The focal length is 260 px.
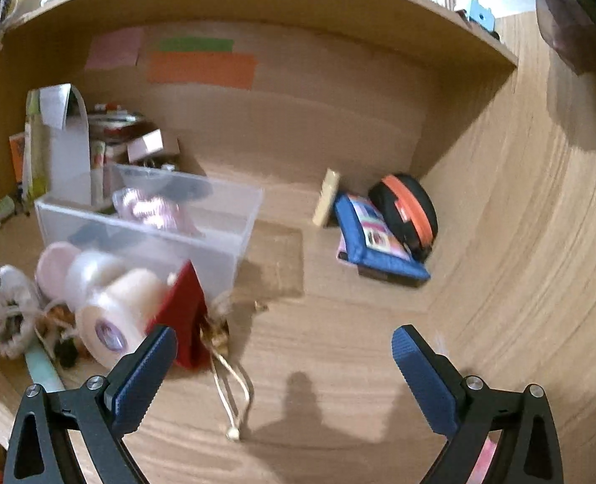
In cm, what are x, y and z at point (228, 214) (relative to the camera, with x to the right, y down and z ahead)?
(-9.8, -4.0, 36.0)

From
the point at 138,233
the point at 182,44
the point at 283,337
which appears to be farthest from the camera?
the point at 182,44

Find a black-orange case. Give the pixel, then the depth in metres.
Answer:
[409, 212], 0.327 metres

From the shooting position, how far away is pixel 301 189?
477mm

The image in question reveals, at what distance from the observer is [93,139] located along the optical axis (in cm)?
30.4

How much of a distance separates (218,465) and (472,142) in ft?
1.41

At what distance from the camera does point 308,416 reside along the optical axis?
0.538 ft

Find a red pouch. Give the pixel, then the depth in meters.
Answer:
(185, 308), 0.167 meters

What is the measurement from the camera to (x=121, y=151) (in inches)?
13.55

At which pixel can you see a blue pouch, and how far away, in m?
(375, 237), 0.333 m

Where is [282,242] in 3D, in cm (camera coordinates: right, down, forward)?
(-2.3, 0.1, 38.6)

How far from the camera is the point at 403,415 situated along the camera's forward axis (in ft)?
0.57

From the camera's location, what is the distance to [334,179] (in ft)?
1.36

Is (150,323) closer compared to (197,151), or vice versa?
(150,323)

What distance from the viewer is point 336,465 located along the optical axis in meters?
0.13

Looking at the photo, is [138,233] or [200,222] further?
[200,222]

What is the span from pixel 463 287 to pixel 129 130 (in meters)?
0.54

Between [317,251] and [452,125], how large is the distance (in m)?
0.29

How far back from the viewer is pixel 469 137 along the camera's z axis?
0.918 feet

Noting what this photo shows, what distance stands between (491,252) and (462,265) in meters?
0.05

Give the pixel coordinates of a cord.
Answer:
(246, 392)
